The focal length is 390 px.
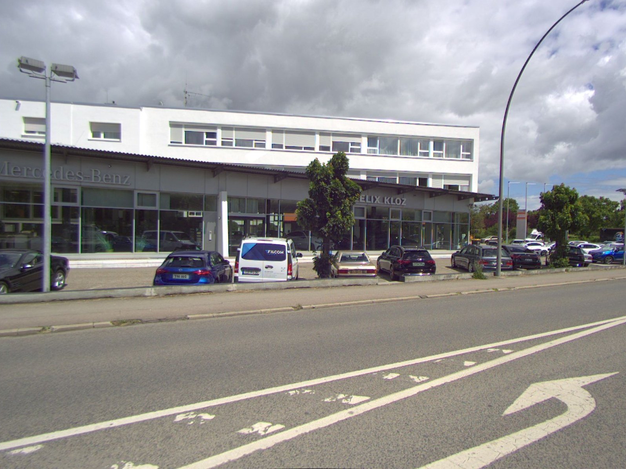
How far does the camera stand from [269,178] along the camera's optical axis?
24.0 m

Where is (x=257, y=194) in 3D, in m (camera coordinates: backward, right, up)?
(-23.70, -3.42, 2.36)

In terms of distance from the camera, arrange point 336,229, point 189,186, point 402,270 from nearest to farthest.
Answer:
point 336,229 < point 402,270 < point 189,186

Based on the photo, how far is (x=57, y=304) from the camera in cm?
749

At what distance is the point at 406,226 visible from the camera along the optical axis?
4480 centimetres

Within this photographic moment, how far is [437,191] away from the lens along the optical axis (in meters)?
30.5

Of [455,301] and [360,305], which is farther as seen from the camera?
[455,301]

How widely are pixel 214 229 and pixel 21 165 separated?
9.29 metres

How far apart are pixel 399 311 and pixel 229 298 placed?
147 inches

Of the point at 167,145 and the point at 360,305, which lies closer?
the point at 360,305

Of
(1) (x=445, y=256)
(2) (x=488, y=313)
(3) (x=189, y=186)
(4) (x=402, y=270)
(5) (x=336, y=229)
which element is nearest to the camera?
(2) (x=488, y=313)

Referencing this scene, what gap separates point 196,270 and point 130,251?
11.1m

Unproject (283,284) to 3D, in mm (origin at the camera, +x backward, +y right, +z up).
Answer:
(-10851, -819, -1352)

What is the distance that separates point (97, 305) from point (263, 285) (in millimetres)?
4125

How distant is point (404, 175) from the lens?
110 feet

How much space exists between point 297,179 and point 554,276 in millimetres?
15189

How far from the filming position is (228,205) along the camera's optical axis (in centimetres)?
2301

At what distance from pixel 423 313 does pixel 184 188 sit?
1701cm

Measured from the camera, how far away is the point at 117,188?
66.0 feet

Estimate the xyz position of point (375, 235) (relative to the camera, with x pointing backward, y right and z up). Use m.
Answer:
(-38.54, 6.32, -0.11)

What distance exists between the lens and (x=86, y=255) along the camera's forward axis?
61.1ft

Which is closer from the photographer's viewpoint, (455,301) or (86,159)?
(455,301)

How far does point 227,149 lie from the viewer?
3103 cm
